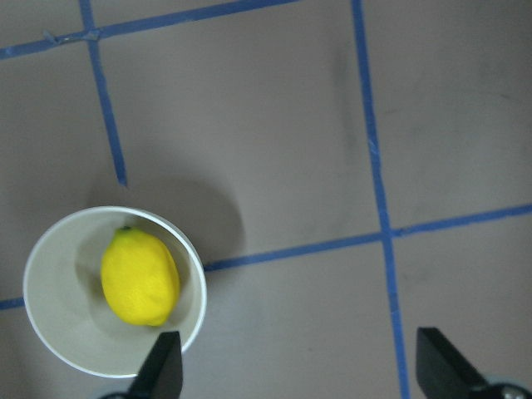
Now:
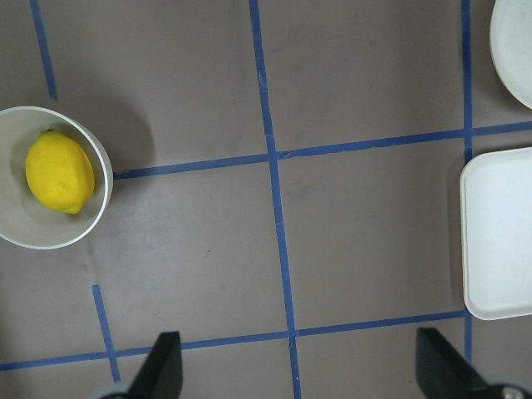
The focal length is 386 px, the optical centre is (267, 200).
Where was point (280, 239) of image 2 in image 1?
[396, 331]
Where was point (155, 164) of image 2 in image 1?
[245, 252]
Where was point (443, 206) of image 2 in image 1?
out of view
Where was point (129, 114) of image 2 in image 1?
[214, 196]
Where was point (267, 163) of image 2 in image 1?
[379, 243]
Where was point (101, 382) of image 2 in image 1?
out of view
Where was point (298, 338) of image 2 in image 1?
out of view
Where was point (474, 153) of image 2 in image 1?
out of view
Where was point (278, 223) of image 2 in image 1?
[393, 312]
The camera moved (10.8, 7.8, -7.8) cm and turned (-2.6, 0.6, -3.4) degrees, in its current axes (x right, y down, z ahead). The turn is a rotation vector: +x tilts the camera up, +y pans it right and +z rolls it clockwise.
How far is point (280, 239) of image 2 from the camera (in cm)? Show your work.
Match in image 1: (396, 331)
Lens distortion: small
Without the rotation = (396, 331) rotated by (2.6, -0.6, 3.4) degrees = (382, 318)
Parallax in x = 382 − 280 = 102 px
Pixels from centre = 382 − 267 = 115 px
Depth = (focal length × move right − pixels from centre × move ahead) ÷ parallax = (386 × 10.8 − 115 × (-7.8)) ÷ 102 = (4168.8 − (-897)) ÷ 102 = 5065.8 ÷ 102 = 49.7 cm
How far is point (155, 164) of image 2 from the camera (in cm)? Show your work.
Match in image 1: (245, 252)
Lens distortion: small
Without the rotation = (245, 252) rotated by (2.6, -0.6, 3.4) degrees = (239, 233)
Parallax in x = 239 − 155 = 84 px
Pixels from centre = 239 − 267 = -28 px
Depth = (focal length × move right − pixels from centre × move ahead) ÷ parallax = (386 × 10.8 − (-28) × (-7.8)) ÷ 84 = (4168.8 − 218.4) ÷ 84 = 3950.4 ÷ 84 = 47.0 cm
